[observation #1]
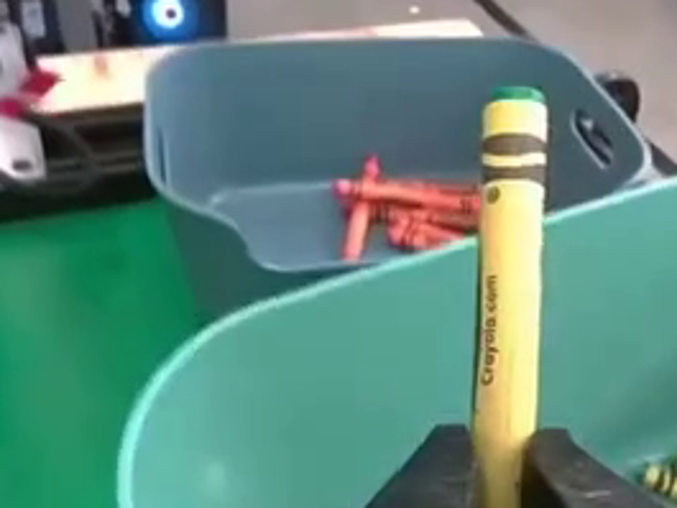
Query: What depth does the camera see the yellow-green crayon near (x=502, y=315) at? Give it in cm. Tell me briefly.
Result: Roughly 10.0 centimeters.
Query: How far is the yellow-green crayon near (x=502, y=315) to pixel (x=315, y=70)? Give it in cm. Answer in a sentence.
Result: My estimate is 33.0 centimeters.
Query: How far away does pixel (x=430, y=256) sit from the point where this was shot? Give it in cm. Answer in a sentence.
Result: The depth is 21.1 centimeters.
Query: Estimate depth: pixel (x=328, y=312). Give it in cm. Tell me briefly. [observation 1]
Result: 20.0 centimeters, roughly.
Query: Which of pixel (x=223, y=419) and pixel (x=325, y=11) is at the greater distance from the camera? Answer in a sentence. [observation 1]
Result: It's pixel (x=325, y=11).
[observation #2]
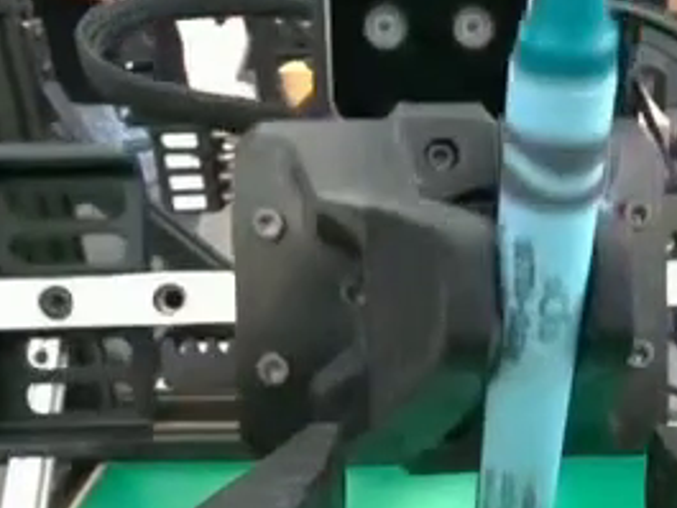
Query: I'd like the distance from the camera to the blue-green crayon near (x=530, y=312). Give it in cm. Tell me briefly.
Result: Depth: 8.0 centimeters.
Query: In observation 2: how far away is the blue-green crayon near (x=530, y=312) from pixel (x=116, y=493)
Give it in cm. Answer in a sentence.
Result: The distance is about 53.5 centimeters.
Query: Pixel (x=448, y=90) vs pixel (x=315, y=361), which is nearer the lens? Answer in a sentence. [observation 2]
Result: That would be pixel (x=315, y=361).
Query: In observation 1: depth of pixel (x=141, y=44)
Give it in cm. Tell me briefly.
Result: Roughly 179.2 centimeters from the viewpoint.
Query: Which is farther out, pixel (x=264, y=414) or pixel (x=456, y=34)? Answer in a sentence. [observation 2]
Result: I'd go with pixel (x=456, y=34).
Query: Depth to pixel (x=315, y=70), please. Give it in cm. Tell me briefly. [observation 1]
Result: Somewhere near 41.5 centimeters.
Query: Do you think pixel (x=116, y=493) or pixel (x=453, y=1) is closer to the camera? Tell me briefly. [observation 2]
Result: Pixel (x=453, y=1), it seems.
